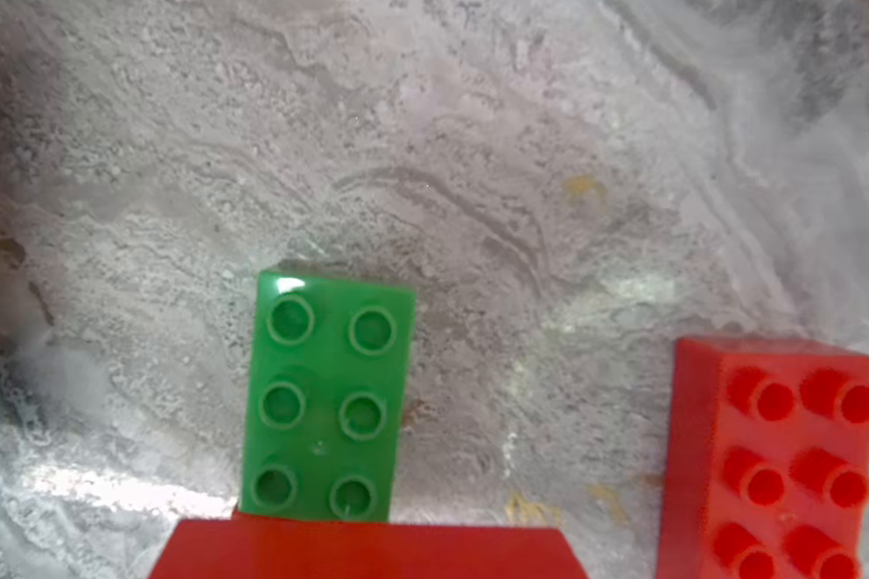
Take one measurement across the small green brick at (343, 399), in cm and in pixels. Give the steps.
Physical span ≈ 3.1 cm
Endpoints: (248, 390), (402, 406)
Span in pixels = √((402 − 248)² + (406 − 390)²) = 155 px
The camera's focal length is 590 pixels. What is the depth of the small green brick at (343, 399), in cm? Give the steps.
Depth = focal length × physical span / span in pixels = 590 × 3.1 / 155 = 11.8 cm
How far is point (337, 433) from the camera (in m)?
0.119
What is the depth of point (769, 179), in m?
0.131
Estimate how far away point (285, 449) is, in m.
0.119
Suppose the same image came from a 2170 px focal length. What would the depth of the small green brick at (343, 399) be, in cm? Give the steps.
Depth = focal length × physical span / span in pixels = 2170 × 3.1 / 155 = 43.4 cm
